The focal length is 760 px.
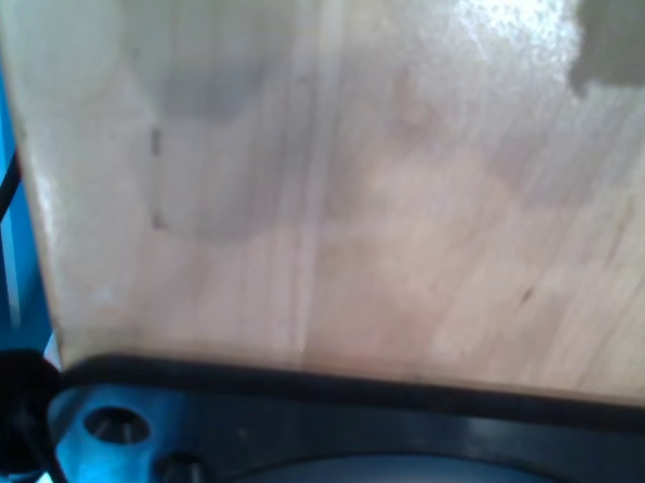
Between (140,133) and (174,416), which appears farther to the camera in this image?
(174,416)

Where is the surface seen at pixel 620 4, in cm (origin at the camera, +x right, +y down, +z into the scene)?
(3.6, -2.9, 9.3)

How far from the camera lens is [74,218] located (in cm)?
11.9

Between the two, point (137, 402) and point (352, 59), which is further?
point (137, 402)

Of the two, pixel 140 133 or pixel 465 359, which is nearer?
pixel 140 133

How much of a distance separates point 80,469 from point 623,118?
0.392 ft

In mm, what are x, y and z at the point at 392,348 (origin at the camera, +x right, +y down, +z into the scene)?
(13, 19, 135)

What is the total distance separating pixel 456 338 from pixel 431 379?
12 mm

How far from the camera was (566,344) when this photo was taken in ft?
0.435

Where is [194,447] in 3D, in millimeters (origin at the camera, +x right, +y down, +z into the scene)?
(-25, 40, 147)

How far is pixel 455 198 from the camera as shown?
0.371 ft

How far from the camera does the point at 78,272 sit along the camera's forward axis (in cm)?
12.6

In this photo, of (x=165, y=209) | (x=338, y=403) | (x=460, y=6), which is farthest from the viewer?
(x=338, y=403)

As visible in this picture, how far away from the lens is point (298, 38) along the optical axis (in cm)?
9.8

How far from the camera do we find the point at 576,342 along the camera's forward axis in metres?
0.132

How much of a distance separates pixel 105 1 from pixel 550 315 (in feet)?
0.275

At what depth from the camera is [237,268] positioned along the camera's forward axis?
4.88 inches

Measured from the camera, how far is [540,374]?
138 mm

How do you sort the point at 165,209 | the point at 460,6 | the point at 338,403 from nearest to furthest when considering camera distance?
the point at 460,6 → the point at 165,209 → the point at 338,403

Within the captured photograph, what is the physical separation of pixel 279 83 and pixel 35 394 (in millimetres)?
88

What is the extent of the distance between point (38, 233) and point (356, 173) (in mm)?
51

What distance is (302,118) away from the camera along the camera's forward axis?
10.5 centimetres
